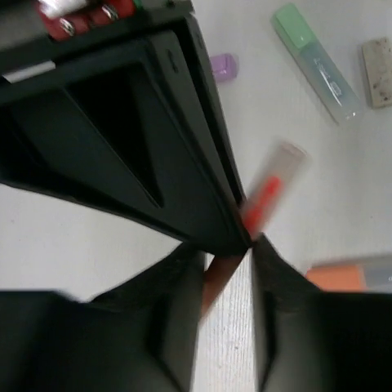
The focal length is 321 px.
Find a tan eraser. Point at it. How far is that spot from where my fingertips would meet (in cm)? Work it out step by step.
Where the fingertips would meet: pixel (226, 237), depth ≈ 14.9 cm
Tan eraser: pixel (381, 73), depth ≈ 25.0 cm
Ahead = object depth - fingertip depth = 25.0 - 14.9 = 10.1 cm
Right of the fingertips ≈ 11.8 cm
Down from the fingertips ≈ -11.8 cm
Straight-line distance = √(ahead² + right² + down²) = √(10.1² + 11.8² + (-11.8)²) = 19.5 cm
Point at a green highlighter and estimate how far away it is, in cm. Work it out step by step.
Pixel: (315, 61)
Edges: (302, 72), (327, 55)
Size in pixels = √((327 - 302)² + (72 - 55)²) = 30 px
Physical size ≈ 2.4 cm
Distance from the camera = focal length · physical size / size in pixels = 321 · 2.4 / 30 = 25.7 cm
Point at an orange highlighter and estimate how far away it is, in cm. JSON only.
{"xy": [389, 273], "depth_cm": 24.0}
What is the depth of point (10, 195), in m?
0.378
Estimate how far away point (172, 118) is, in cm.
8.0
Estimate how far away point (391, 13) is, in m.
0.259
